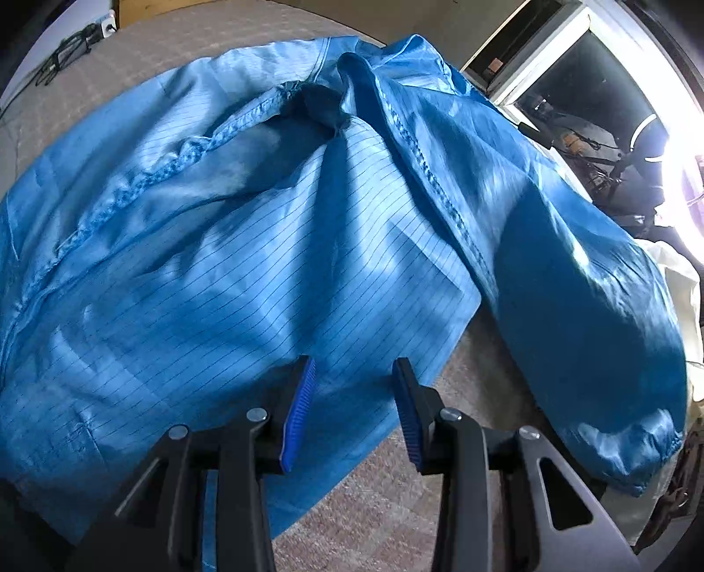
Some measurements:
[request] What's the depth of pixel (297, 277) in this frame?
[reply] 4.8 inches.
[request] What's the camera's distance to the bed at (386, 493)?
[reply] 4.6 inches.
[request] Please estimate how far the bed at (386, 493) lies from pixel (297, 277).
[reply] 4.9 inches.
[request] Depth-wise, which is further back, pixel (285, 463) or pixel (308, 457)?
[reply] Pixel (308, 457).
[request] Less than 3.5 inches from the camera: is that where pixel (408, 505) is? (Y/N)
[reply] N.
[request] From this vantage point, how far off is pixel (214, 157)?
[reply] 5.0 inches.
